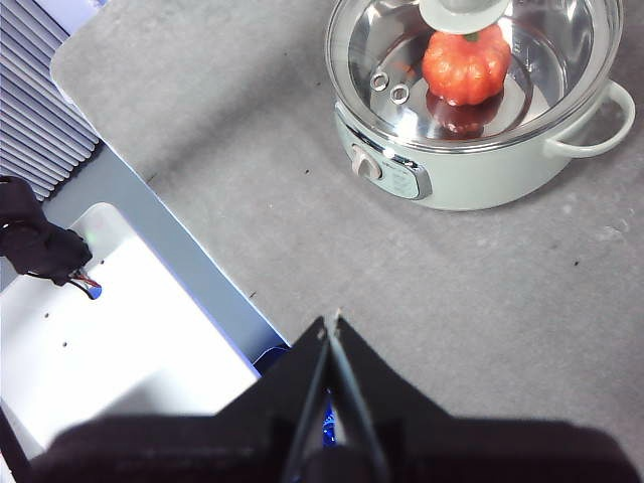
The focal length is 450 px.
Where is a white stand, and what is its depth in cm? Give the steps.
Position in the image: (132, 343)
Edges: (14, 430), (180, 287)
Size in pixels = √((180 − 14)² + (430 − 287)²) = 219 px
Physical size ≈ 25.0 cm
Distance = focal length × physical size ÷ size in pixels = 450 × 25.0 ÷ 219 = 51.4 cm
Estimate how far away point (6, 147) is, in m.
1.46
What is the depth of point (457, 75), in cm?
42.2
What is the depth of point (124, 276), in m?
0.55
